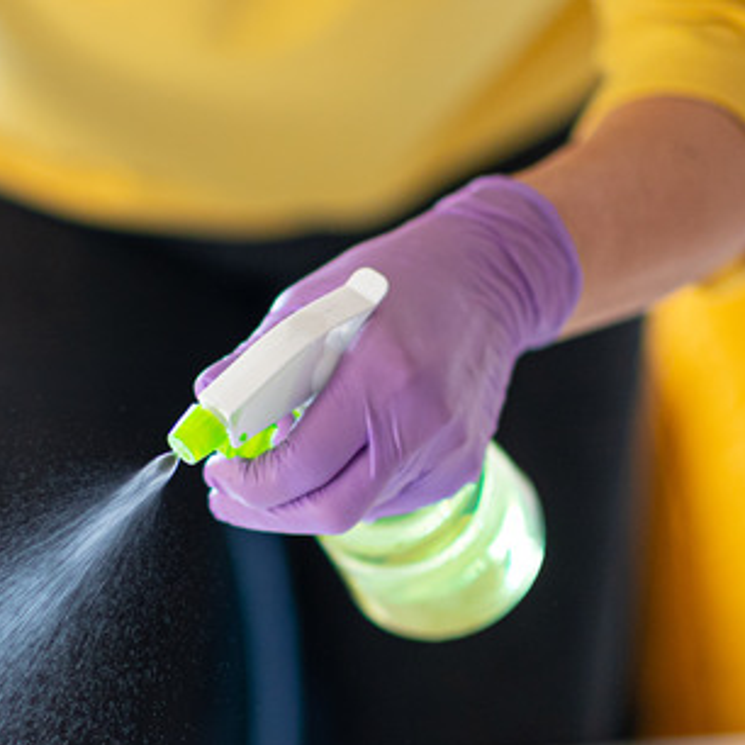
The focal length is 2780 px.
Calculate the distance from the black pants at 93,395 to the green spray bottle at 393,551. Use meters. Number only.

0.297

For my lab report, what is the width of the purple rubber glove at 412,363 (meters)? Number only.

0.090

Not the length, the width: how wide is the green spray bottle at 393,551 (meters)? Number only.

0.081

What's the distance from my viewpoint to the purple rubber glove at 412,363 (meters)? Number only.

1.030

